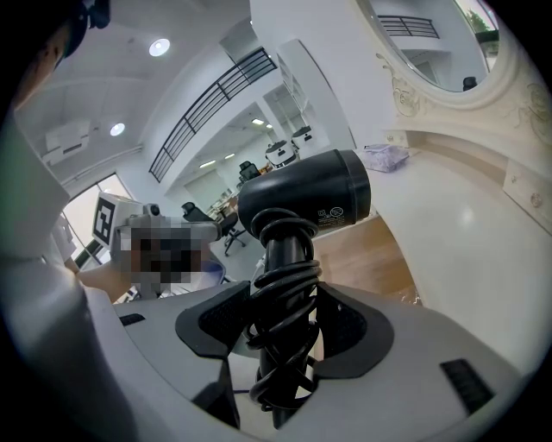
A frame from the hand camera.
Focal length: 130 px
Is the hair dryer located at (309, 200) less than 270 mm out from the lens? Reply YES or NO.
YES
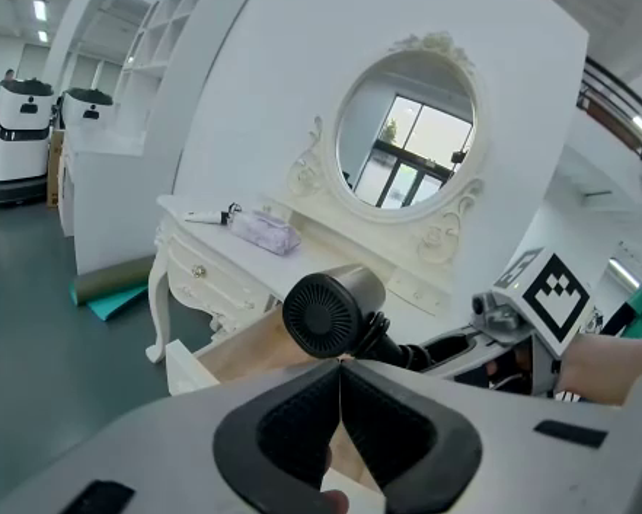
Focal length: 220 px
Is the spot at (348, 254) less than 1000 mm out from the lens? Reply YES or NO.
YES
